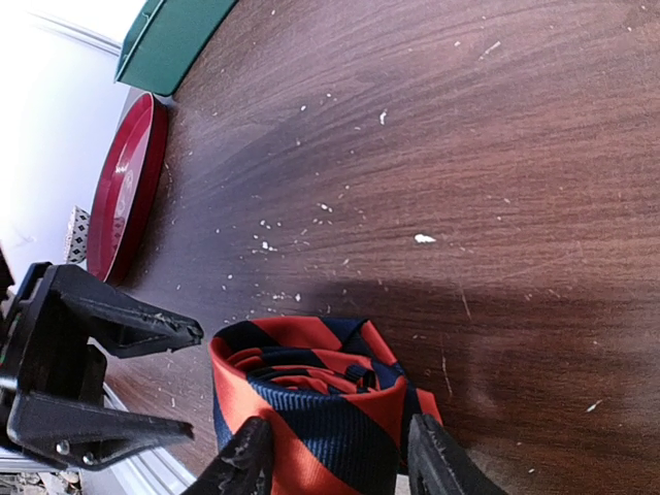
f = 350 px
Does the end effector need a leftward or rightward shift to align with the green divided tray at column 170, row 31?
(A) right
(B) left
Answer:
B
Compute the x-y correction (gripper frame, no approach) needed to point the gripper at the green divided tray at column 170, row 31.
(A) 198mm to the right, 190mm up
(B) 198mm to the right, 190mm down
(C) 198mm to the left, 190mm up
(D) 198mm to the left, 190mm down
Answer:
C
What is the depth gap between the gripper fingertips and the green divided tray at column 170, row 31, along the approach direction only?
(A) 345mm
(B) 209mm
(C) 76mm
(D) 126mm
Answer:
A
